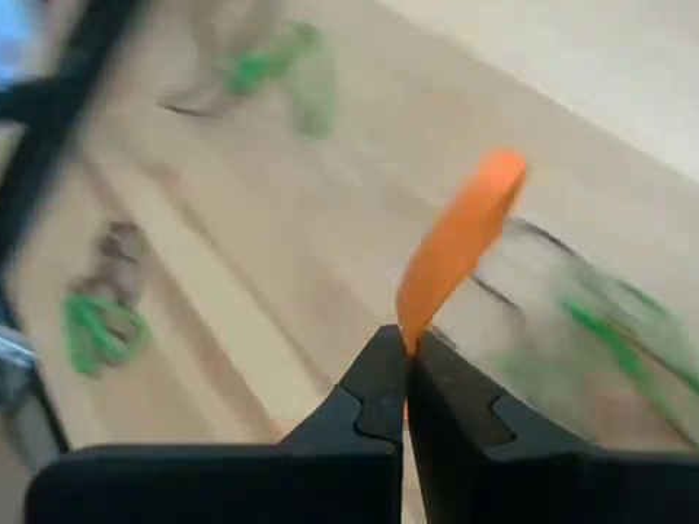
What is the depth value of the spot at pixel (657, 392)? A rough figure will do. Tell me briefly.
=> 0.18 metres, roughly.
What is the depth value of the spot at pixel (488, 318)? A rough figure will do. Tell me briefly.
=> 0.22 metres, roughly.
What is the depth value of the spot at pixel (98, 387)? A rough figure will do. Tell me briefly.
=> 0.39 metres, roughly.
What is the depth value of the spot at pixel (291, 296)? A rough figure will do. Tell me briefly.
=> 0.29 metres, roughly.
